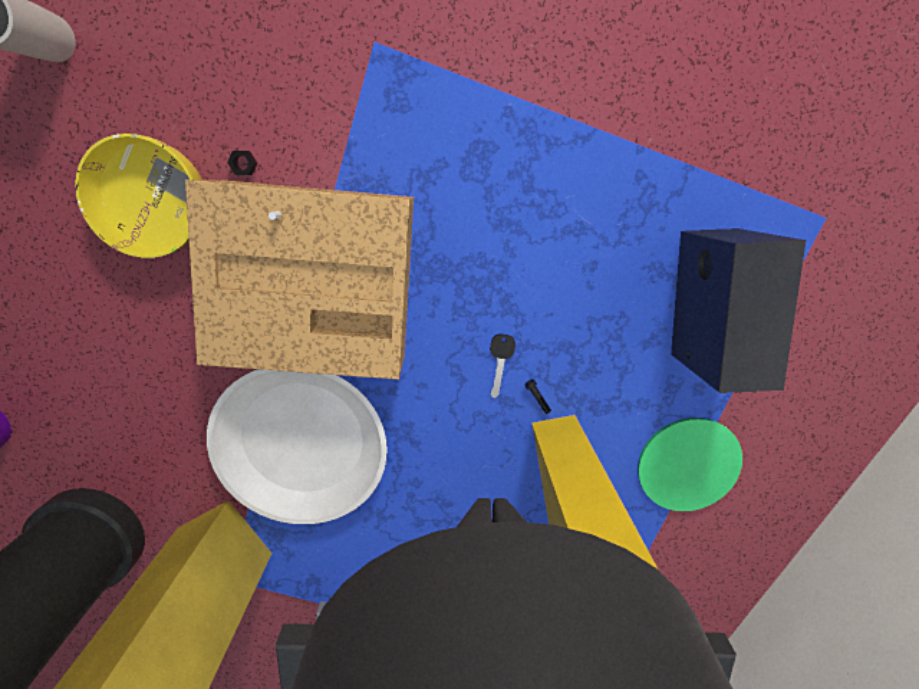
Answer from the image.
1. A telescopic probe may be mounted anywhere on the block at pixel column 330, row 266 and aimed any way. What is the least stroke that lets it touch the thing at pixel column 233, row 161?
approx. 0.004 metres
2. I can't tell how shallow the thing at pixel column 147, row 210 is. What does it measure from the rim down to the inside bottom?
approx. 0.020 metres
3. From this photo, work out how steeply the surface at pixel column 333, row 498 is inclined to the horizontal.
approx. 38 deg
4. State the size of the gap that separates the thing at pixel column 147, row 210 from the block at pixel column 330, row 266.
approx. 0.005 metres
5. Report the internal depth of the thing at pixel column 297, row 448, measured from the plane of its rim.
approx. 0.015 metres
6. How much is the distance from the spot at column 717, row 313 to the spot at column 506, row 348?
approx. 0.150 metres
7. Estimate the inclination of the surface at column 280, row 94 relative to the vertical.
approx. 90 deg
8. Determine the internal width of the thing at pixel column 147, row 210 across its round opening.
approx. 0.077 metres
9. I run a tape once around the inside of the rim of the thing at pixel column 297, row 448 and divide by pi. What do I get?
approx. 0.132 metres
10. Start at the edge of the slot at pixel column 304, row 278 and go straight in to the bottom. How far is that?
approx. 0.004 metres
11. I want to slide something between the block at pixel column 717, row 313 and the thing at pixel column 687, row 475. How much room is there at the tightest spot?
approx. 0.056 metres
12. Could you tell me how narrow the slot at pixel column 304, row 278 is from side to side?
approx. 0.023 metres
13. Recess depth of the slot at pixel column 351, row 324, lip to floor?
approx. 0.014 metres
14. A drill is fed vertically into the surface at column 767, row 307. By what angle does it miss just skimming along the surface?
approx. 90 deg
